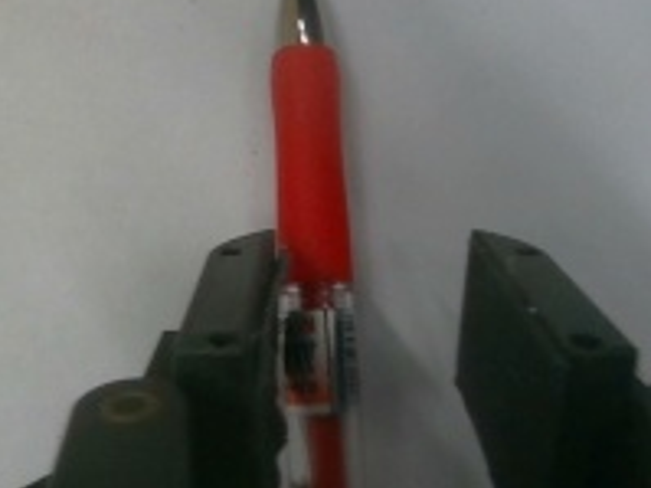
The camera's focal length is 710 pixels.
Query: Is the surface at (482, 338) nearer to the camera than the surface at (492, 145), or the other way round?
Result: surface at (482, 338)
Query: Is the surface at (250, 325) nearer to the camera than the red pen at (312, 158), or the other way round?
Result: surface at (250, 325)
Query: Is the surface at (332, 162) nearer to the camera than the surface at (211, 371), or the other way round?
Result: surface at (211, 371)
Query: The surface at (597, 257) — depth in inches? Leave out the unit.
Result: 4.8
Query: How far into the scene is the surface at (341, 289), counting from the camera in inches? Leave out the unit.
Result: 4.2
